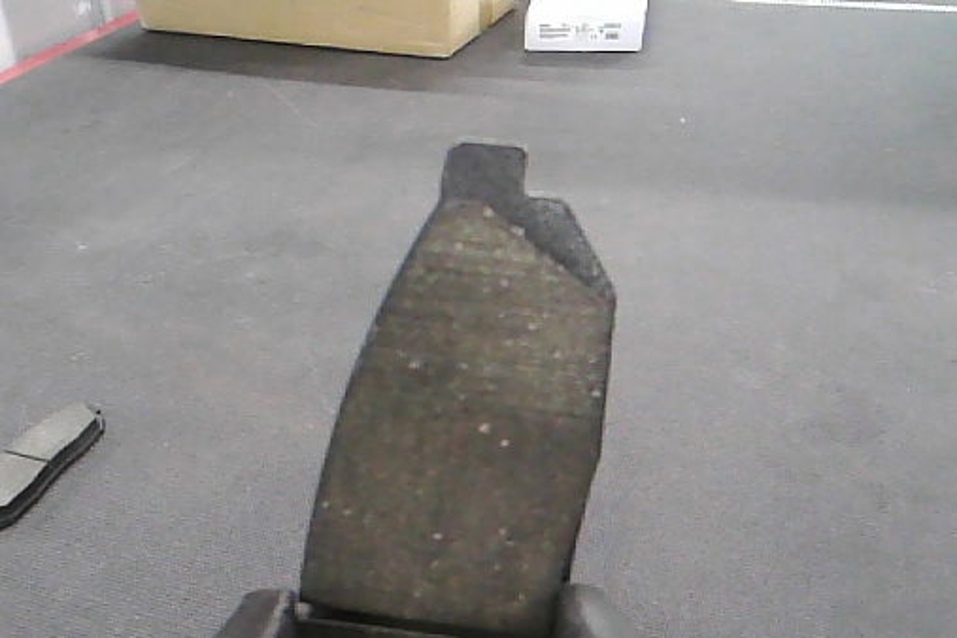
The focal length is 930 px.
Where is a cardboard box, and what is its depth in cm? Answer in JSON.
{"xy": [391, 27], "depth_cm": 113.7}
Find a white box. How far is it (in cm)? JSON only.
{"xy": [597, 33], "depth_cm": 111.7}
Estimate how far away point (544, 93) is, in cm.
102.7
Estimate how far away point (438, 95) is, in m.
1.037
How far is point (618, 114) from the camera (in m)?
0.967
